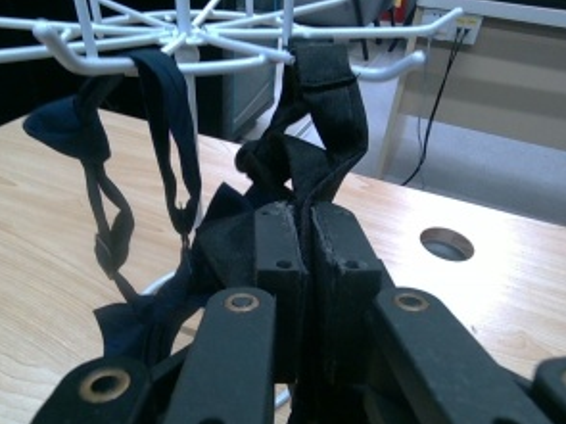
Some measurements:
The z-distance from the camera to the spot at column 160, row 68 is 128 mm.
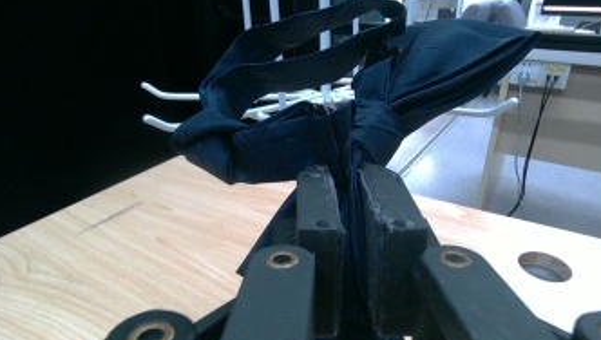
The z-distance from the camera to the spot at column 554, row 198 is 1719 mm.
